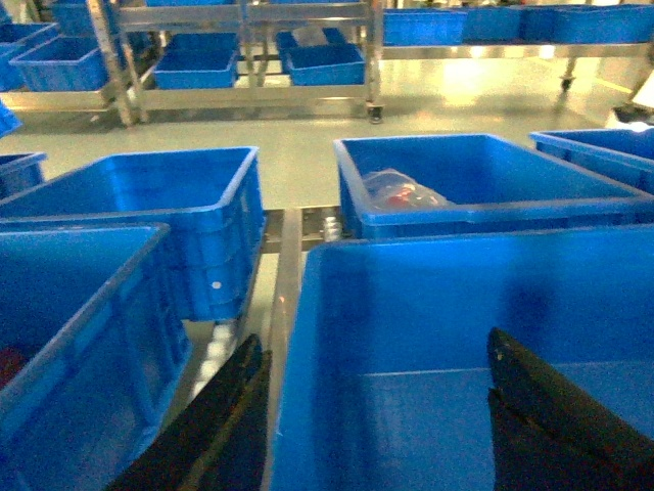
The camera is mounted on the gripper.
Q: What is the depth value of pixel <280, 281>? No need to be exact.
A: Roughly 73 centimeters from the viewpoint.
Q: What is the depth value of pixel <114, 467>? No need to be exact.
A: Roughly 34 centimeters from the viewpoint.
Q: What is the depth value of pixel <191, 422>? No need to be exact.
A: Roughly 7 centimeters from the viewpoint.
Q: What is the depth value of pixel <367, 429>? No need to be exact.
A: Roughly 40 centimeters from the viewpoint.
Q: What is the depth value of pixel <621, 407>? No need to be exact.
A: Roughly 41 centimeters from the viewpoint.
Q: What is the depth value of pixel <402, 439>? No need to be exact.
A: Roughly 39 centimeters from the viewpoint.
